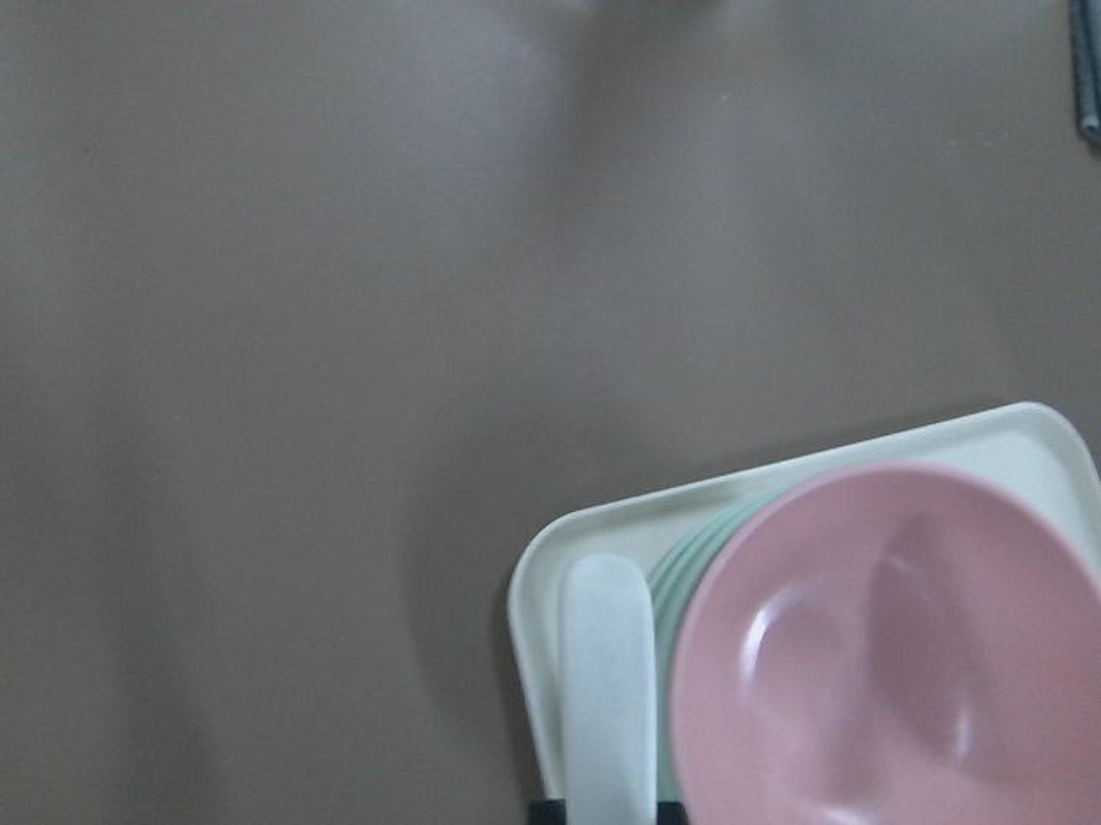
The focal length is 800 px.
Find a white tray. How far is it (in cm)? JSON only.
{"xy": [1022, 447], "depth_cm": 40.2}
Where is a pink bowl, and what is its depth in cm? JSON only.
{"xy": [888, 660], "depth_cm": 29.4}
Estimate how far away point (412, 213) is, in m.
0.337
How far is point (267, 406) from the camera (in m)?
0.297
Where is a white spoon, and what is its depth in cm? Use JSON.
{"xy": [606, 614], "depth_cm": 14.0}
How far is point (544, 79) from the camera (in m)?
0.376
